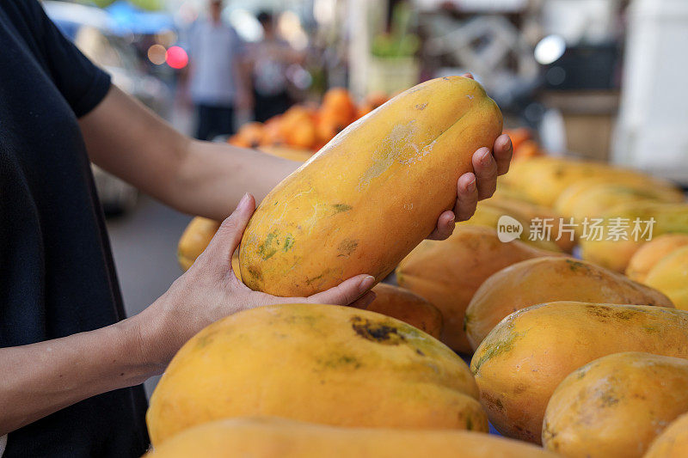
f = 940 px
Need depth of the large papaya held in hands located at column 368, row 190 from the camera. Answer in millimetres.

899 millimetres

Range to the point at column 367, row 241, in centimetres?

89.3 centimetres

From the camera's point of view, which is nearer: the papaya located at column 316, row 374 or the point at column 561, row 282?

The papaya located at column 316, row 374

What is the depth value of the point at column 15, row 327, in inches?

38.3 inches

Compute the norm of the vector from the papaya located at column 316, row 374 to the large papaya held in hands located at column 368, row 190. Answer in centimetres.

25.5 centimetres

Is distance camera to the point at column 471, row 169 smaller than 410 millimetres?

No

